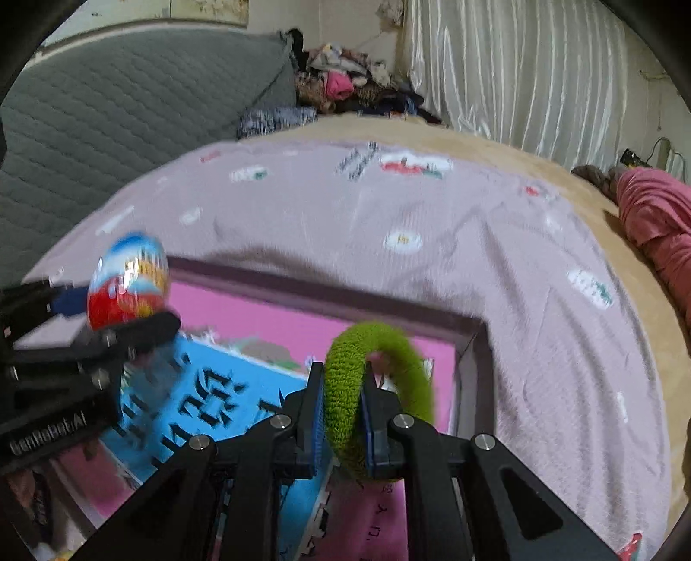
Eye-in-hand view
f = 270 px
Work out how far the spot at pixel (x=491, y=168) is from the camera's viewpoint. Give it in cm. 49.0cm, roughly.
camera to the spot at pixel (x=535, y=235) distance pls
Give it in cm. Somewhere near 27.1cm.
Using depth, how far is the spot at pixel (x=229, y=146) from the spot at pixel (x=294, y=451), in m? Around 0.769m.
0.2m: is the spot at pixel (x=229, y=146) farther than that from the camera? yes
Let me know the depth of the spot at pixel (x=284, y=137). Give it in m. That's 0.731m.
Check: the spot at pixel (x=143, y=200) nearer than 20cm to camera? no
